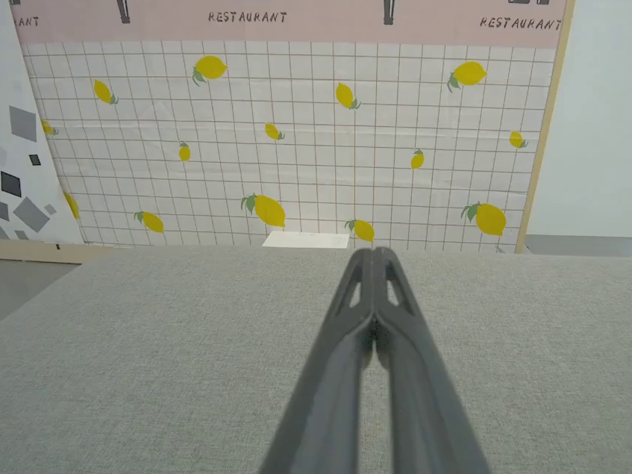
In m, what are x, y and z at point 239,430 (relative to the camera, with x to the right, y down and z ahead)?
(-0.051, 0.130, 0.251)

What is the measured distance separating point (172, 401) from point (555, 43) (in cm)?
97.4

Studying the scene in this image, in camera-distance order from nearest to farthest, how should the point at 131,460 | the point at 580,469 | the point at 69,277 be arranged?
the point at 580,469 < the point at 131,460 < the point at 69,277

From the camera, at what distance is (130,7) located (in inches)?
34.22

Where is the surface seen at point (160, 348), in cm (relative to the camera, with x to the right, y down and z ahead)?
(-13.5, 9.6, 33.2)

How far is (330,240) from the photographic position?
1.022 metres

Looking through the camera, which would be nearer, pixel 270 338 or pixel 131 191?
pixel 270 338

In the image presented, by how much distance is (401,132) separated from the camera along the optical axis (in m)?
0.898

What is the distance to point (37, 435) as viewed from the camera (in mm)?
262

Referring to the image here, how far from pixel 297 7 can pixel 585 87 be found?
0.792m

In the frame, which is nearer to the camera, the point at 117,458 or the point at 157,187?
the point at 117,458

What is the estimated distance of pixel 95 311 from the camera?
39.2 centimetres

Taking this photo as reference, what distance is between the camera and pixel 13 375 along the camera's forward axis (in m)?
0.317

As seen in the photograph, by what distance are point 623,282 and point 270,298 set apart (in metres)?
0.402

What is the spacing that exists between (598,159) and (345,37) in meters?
0.821

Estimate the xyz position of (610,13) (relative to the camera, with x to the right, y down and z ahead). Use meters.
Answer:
(0.746, -0.574, 0.825)

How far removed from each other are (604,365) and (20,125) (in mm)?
1357

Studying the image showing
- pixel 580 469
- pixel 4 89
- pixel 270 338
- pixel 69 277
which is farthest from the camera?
pixel 4 89

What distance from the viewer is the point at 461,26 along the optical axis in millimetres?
776

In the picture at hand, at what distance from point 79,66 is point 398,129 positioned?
80.6 cm

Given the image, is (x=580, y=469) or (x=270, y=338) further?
(x=270, y=338)

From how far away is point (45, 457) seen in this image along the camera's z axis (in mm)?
247

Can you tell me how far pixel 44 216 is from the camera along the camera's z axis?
119.1 centimetres
